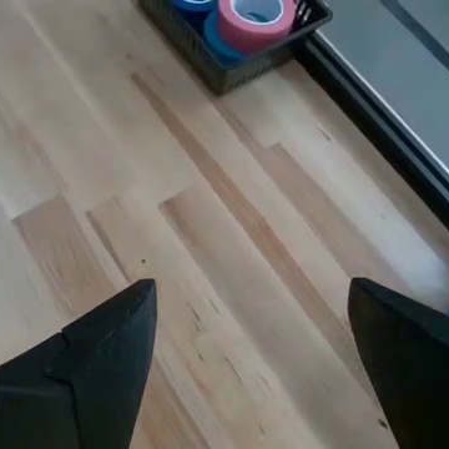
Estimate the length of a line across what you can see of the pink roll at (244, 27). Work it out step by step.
True size ≈ 5.6 cm
Edges: (218, 27), (291, 27)
Size in the image = 291 − 218 = 73 px
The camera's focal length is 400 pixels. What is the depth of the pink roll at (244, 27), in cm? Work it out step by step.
Depth = focal length × true size / size in the image = 400 × 5.6 / 73 = 30.7 cm
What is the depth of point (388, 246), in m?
0.311
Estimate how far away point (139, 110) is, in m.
0.325
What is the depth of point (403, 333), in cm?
8.0
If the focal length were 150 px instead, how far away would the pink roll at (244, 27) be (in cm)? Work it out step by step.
Depth = focal length × true size / size in the image = 150 × 5.6 / 73 = 11.5 cm
